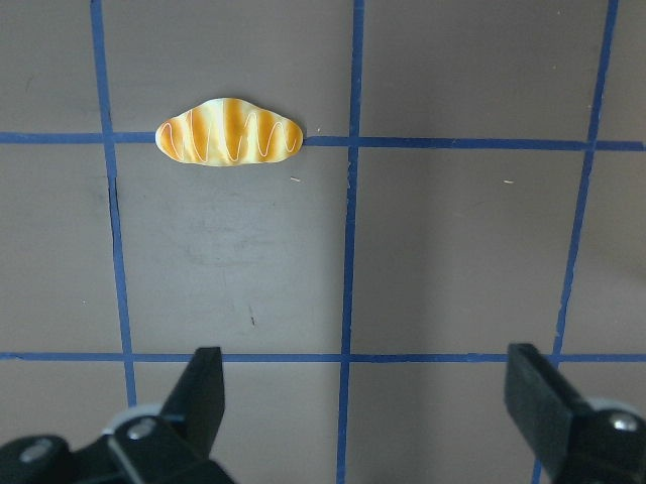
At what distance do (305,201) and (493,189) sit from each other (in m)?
0.193

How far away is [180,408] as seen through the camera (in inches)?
4.30

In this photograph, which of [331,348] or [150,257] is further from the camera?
[331,348]

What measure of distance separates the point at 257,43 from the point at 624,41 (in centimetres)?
34.9

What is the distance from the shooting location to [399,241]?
1.633 ft

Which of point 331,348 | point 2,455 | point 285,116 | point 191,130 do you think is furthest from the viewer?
point 331,348

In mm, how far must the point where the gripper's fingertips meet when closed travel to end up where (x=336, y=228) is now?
337

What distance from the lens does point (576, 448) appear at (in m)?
0.096

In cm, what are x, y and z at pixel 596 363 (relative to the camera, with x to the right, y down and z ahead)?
(30.6, 14.3, 54.4)

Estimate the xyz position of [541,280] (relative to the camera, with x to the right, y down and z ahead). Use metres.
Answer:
(0.229, 0.044, 0.514)

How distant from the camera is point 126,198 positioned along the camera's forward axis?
477 millimetres

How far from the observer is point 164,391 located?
0.537m

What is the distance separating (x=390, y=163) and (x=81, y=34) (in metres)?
0.314

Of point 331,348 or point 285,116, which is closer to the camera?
point 285,116

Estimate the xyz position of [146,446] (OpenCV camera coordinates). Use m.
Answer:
(-0.036, 0.041, 0.093)

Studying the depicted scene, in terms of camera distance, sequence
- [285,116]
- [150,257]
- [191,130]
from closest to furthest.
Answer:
[191,130] < [285,116] < [150,257]

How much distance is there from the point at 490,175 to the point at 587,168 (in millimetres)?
101

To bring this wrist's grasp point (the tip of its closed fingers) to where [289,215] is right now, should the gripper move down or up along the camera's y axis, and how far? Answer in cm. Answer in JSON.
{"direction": "up", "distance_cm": 6.4}

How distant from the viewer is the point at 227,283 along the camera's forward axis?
50.5 centimetres

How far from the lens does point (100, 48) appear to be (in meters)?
0.439

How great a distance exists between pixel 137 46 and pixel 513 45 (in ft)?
1.160

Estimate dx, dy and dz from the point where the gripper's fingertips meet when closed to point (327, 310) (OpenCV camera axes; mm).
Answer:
(-16, 38, 357)

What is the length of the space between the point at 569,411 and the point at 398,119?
15.35 inches

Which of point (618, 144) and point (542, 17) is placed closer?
point (542, 17)

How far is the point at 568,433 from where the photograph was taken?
0.354 ft

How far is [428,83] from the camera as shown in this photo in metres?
0.456

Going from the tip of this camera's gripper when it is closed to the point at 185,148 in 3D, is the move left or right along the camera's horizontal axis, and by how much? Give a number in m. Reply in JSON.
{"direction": "left", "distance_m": 0.146}
